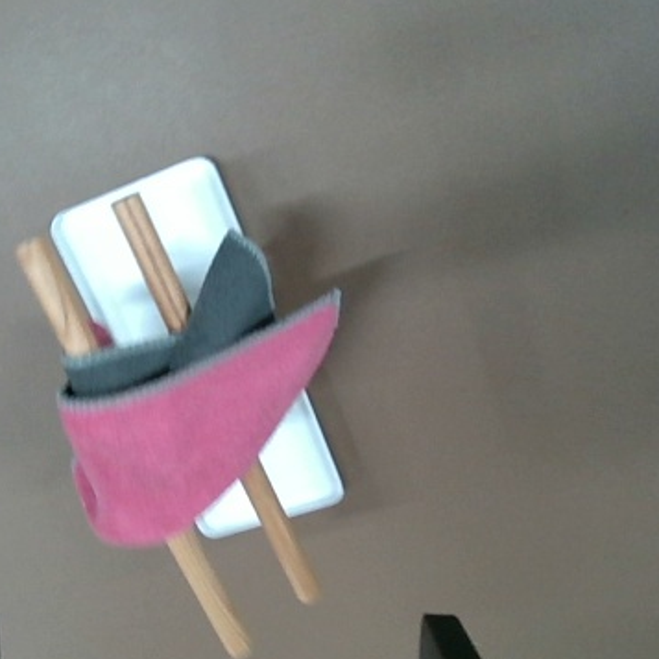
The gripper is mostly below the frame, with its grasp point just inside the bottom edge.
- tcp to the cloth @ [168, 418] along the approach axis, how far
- The cloth @ [168, 418]: 16.3 cm.
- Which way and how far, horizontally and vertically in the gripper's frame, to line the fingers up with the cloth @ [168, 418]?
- Shift 2.9 cm left and 3.3 cm up.
